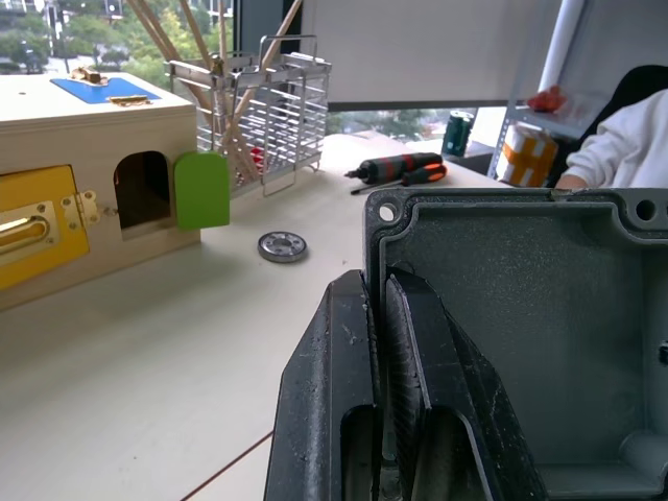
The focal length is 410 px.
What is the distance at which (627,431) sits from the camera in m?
0.106

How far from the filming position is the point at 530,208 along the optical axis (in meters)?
0.099

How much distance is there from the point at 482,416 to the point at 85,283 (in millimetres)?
349

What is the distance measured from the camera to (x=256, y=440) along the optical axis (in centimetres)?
23.4

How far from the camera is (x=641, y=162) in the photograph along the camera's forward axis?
840mm

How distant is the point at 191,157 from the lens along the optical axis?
34.8 cm

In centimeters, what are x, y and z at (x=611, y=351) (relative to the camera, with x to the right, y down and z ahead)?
(7.3, 2.7, 10.7)

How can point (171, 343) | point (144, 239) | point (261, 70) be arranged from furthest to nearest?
1. point (261, 70)
2. point (144, 239)
3. point (171, 343)

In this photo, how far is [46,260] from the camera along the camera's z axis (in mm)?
288

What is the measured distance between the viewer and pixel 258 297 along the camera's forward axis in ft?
1.113

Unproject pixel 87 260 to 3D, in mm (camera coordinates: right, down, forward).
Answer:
(-196, 8, 321)

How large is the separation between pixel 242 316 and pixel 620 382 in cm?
25.6

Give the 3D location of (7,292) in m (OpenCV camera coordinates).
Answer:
(-0.231, 0.030, 0.285)

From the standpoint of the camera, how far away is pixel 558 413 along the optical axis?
0.352 feet

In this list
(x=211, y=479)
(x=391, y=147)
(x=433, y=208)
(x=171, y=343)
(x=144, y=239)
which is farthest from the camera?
(x=391, y=147)

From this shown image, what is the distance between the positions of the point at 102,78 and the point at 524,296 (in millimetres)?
390

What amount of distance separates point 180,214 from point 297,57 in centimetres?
27.5

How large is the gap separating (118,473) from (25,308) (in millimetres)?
161

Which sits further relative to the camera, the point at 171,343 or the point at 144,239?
the point at 144,239

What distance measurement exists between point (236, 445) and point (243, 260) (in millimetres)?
189

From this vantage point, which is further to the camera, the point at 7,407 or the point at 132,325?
the point at 132,325

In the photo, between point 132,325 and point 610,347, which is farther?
point 132,325

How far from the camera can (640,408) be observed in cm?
10.7
